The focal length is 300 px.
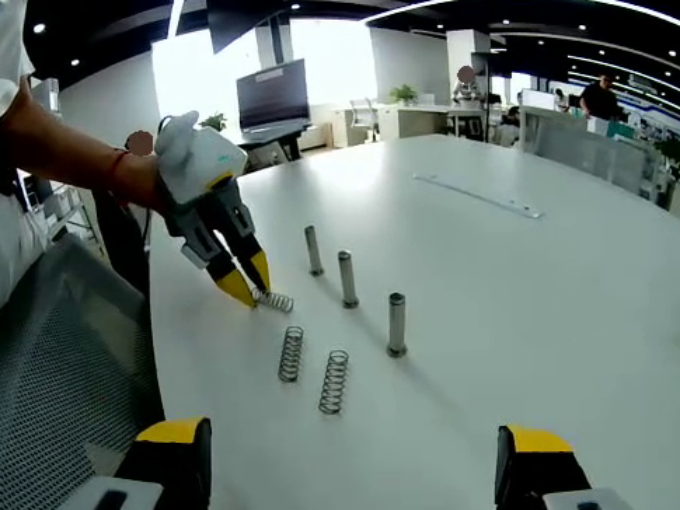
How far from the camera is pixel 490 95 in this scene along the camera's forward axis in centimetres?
320.4

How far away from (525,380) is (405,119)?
13.273 ft

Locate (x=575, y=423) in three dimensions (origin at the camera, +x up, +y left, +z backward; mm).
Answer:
(-121, -178, -143)

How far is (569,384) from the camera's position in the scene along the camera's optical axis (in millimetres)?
174

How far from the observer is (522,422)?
16.0cm

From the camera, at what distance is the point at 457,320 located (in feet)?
0.854

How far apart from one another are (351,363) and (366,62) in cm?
545.8

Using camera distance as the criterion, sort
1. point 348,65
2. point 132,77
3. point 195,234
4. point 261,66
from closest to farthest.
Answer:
point 195,234, point 132,77, point 261,66, point 348,65

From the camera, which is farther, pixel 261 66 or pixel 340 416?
pixel 261 66

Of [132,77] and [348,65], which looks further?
[348,65]

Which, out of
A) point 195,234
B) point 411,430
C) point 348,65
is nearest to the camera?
point 411,430

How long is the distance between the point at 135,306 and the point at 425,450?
0.385 m

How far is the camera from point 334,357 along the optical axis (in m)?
0.240

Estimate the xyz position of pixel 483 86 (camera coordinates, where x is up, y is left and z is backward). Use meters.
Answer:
(2.404, -1.940, -3.312)

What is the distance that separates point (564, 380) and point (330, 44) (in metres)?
5.292

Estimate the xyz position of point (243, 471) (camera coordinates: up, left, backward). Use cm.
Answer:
(-14.5, 6.7, -15.5)

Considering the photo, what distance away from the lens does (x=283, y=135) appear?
2.795ft

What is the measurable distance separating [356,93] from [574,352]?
5259 millimetres

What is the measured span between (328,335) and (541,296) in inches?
9.20

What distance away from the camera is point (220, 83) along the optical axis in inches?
137.51

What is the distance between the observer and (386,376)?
21.7cm

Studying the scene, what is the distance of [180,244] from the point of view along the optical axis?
0.486m

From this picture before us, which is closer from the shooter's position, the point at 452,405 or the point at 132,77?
the point at 452,405
